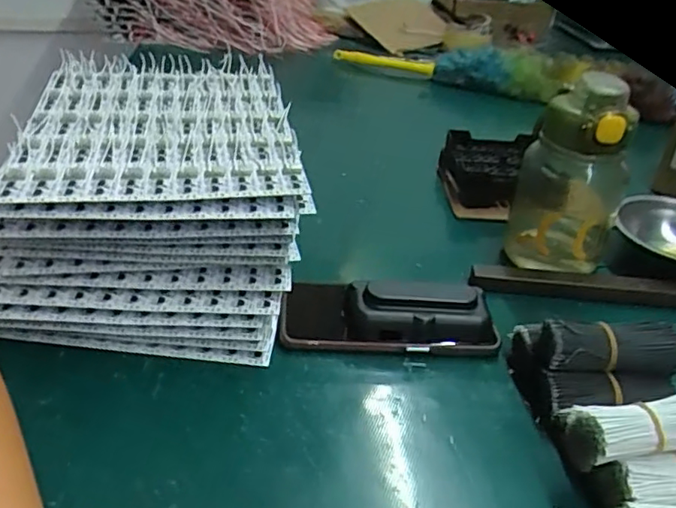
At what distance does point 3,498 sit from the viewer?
0.241 m

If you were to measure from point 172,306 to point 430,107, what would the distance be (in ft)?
2.537

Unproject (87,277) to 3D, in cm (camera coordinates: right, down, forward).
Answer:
(-17.1, 1.6, 39.8)

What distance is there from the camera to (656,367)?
381 mm

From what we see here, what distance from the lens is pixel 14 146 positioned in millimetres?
403

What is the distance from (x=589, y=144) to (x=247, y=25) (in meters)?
0.767

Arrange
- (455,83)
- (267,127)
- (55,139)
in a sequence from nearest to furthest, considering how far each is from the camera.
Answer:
1. (55,139)
2. (267,127)
3. (455,83)

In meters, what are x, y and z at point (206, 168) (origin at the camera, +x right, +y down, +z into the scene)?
(-0.092, -0.060, 0.408)

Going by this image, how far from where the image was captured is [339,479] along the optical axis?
1.105 feet

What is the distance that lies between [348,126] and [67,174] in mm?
859

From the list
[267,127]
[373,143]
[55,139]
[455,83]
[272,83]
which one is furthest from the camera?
[373,143]

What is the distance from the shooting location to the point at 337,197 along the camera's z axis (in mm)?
1367

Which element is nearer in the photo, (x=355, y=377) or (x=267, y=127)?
(x=355, y=377)

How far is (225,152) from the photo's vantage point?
17.08 inches

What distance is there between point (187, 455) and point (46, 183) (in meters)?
0.192

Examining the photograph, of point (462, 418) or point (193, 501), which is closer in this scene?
point (193, 501)

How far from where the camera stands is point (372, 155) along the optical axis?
4.067 ft

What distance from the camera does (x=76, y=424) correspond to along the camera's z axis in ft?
1.157

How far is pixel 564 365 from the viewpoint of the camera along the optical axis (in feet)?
1.235

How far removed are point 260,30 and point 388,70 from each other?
25.5 cm

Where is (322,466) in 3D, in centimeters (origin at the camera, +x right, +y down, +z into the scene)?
(-0.9, 12.5, 34.4)

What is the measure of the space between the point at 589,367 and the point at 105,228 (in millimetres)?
327

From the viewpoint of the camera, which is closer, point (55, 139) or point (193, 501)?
point (193, 501)
